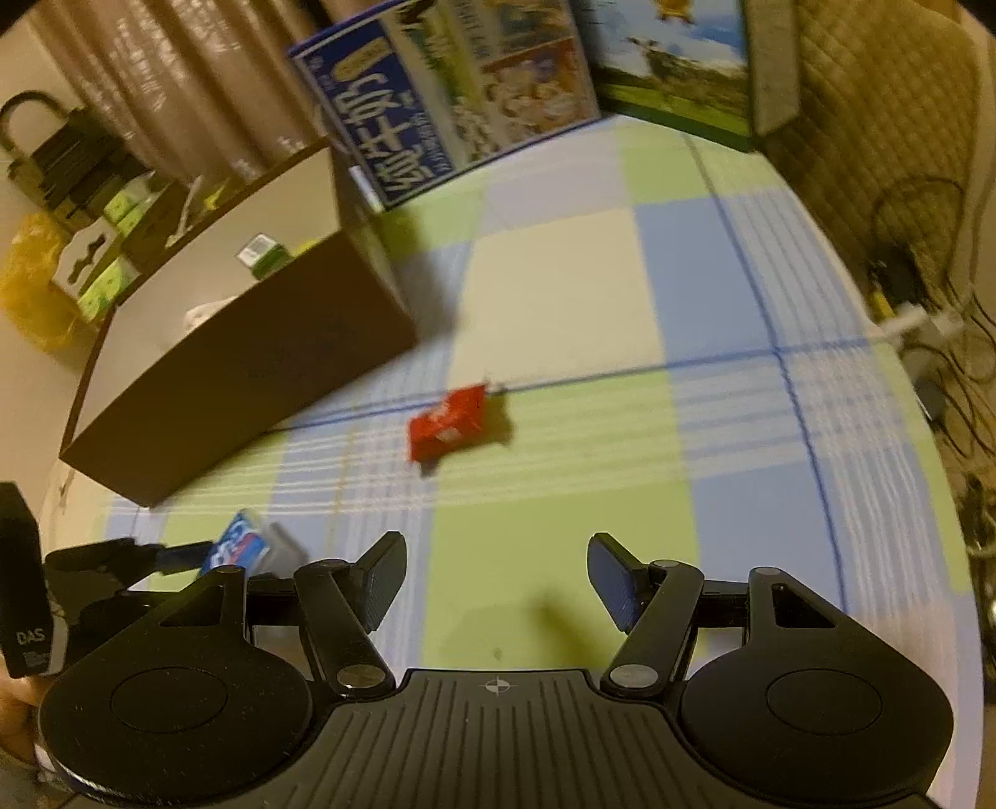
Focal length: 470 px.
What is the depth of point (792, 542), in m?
0.199
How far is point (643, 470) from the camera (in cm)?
24.9
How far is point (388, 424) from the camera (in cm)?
32.7
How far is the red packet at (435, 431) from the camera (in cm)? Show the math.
Real size ≈ 5.5 cm
Opposite edges: (409, 448), (483, 401)
Size in the image = sqrt((483 - 409)^2 + (448 - 401)^2) = 88 px
Depth = focal length * real size / size in the image = 470 * 5.5 / 88 = 29.4 cm
